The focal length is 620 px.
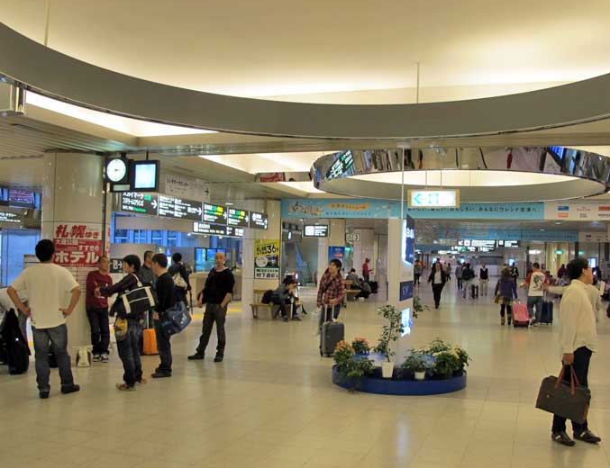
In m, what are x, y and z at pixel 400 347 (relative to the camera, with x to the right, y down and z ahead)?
(1.20, 1.43, 7.74)

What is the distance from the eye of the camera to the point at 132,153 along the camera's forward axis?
34.1 feet

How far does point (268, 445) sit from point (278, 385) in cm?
248

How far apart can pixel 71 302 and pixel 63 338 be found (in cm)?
44

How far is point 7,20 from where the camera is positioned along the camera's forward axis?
634 cm

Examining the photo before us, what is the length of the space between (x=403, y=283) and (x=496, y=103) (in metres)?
2.39

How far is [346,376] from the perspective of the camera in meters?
7.41

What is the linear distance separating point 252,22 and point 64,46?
2.41 m

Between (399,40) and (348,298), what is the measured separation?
18.0 metres

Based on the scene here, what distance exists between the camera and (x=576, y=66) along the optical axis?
7.33 m

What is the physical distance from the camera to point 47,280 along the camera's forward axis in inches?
269

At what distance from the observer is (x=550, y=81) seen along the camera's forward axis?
7.92m

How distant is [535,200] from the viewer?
16720 millimetres

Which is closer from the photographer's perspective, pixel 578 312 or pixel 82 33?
pixel 578 312

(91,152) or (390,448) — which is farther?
(91,152)

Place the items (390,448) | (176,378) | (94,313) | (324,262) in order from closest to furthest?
(390,448), (176,378), (94,313), (324,262)

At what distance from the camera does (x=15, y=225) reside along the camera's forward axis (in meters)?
18.0

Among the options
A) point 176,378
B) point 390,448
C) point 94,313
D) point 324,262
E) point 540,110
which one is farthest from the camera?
point 324,262

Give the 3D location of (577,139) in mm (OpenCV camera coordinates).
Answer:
(3694, -1277, 8338)

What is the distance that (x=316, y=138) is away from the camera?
7651 mm

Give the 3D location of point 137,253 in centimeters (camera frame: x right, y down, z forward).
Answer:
(-559, 65, 2092)

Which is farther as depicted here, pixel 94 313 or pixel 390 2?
pixel 94 313

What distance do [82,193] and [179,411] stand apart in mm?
5136
